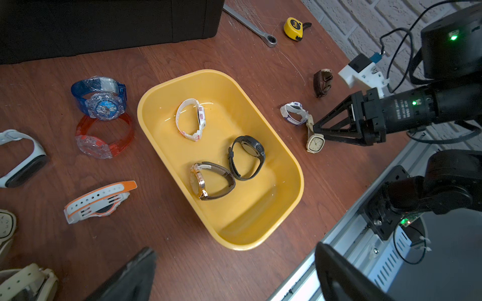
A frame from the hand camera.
(1) Which direction, left or right as seen in the image, should the black watch at (251,145) be nudged to get it closer to the label at (402,108)?
Solution: right
(2) If the photo is rotated 180 degrees, on which side of the black watch at (251,145) does the blue watch at (104,107) appear, right or left?
Solution: right
(3) With the camera turned upside down around its lens axis, which side of the blue watch at (104,107) would the label at (402,108) be on, left or right?
Solution: left
